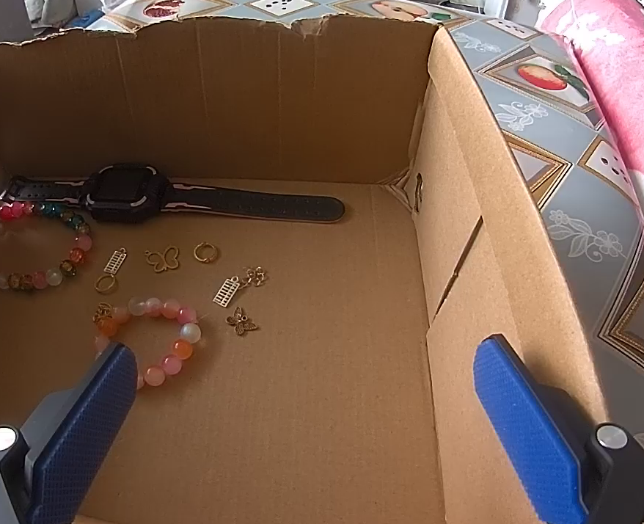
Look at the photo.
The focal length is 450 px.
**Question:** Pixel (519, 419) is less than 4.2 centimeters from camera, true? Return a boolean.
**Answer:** False

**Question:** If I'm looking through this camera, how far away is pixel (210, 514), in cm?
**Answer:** 16.2 centimeters

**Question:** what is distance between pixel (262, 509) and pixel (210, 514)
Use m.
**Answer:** 0.022 meters

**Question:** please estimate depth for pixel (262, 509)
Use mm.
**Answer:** 165 millimeters

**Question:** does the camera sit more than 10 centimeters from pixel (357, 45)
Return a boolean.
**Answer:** True

